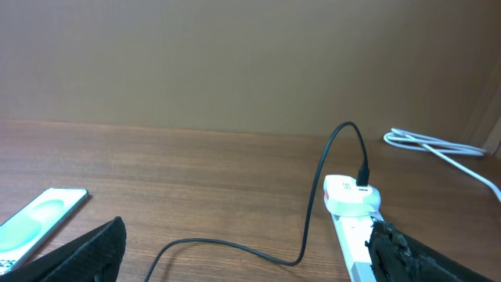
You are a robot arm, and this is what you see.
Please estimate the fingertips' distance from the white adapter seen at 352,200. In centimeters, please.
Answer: ~27.7 cm
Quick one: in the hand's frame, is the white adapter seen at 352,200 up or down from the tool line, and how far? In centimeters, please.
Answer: Down by 13.8 cm
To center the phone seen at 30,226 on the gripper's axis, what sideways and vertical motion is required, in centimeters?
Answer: Left by 28.2 cm, down by 16.5 cm
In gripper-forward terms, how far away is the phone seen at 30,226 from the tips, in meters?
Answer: ~0.175 m
